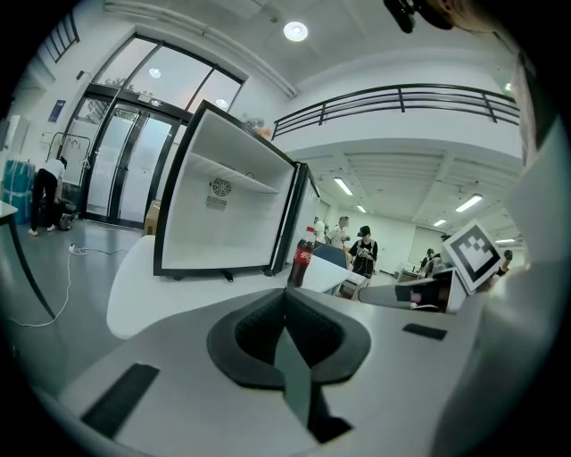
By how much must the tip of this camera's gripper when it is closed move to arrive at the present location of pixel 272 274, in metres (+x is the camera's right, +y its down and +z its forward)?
(-0.059, 0.155, 0.441)

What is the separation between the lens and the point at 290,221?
0.538 meters

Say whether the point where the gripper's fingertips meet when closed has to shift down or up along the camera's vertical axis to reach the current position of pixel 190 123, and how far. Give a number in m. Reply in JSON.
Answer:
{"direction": "up", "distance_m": 0.307}

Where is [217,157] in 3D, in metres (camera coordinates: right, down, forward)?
(-0.272, -0.275, 0.477)

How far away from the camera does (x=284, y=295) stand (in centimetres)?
9.8

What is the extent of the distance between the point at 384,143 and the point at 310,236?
2051 millimetres

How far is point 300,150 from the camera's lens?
256.1 cm

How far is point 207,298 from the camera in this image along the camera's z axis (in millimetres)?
300

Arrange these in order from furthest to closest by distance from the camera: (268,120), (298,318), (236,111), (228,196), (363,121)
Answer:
(268,120), (236,111), (363,121), (228,196), (298,318)

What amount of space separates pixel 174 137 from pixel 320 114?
10.604 feet

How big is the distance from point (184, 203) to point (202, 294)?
342 mm

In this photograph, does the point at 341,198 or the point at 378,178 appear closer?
the point at 378,178

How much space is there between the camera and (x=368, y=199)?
4562 millimetres

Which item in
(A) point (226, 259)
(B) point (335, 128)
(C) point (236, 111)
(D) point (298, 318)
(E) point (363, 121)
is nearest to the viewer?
(D) point (298, 318)

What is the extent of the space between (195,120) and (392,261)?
687.7 cm

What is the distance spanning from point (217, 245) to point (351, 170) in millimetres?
3597

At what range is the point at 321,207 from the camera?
540.6 cm

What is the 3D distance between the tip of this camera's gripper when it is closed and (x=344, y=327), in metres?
0.060

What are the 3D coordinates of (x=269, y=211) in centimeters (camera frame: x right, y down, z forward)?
(-6.5, -6.3, 58.2)

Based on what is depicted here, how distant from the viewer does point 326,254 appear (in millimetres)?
1476

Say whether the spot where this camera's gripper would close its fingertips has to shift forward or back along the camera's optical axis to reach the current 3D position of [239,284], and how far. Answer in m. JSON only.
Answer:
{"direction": "forward", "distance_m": 0.311}

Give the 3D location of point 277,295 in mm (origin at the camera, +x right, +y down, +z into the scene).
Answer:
(-5, 53, 94)

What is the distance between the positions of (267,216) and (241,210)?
0.479 feet

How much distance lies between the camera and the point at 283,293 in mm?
98

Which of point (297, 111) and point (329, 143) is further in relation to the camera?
point (297, 111)

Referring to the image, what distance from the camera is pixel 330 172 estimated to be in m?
3.580

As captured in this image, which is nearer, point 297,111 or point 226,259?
point 226,259
